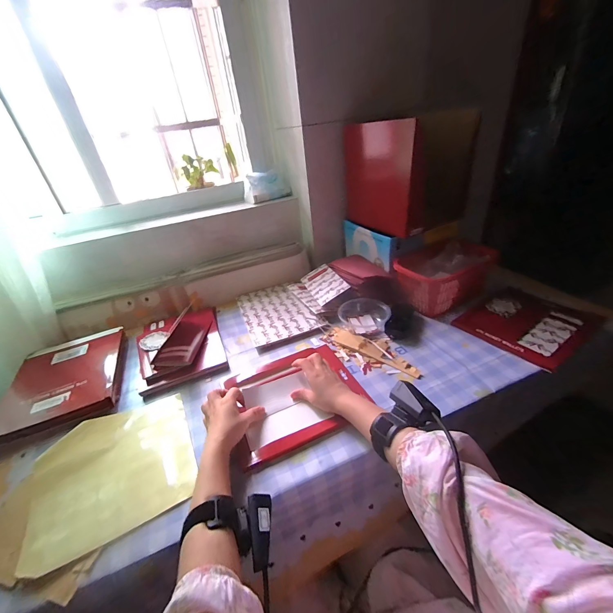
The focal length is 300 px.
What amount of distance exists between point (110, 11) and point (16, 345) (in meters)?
0.997

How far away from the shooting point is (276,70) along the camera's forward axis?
2.546 ft

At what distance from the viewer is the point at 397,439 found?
1.215ft

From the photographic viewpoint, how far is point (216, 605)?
24.6 cm

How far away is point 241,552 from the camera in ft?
1.081

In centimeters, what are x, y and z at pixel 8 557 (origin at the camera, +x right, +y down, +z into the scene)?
(-37.1, 31.3, 36.8)

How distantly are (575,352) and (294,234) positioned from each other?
1.014m

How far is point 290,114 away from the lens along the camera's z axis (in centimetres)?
76.4

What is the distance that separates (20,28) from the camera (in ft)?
2.173

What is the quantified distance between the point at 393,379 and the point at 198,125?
1132 mm

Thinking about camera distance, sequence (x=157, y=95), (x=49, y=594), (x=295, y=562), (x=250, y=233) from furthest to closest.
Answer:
1. (x=250, y=233)
2. (x=157, y=95)
3. (x=295, y=562)
4. (x=49, y=594)

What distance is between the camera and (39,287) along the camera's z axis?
69.1 centimetres

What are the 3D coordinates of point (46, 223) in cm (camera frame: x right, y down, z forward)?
(-70.9, -22.6, 80.7)

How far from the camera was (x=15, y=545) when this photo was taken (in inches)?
14.87

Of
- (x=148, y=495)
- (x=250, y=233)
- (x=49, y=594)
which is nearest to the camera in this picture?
(x=49, y=594)

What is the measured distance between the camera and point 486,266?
0.736 m

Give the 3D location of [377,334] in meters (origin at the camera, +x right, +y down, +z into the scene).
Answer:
(0.158, 0.062, 0.658)

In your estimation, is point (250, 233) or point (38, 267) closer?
point (38, 267)

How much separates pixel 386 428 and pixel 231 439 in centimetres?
21.9

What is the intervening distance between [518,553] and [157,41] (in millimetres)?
1427

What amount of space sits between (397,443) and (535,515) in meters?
0.141

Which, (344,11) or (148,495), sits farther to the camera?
(344,11)
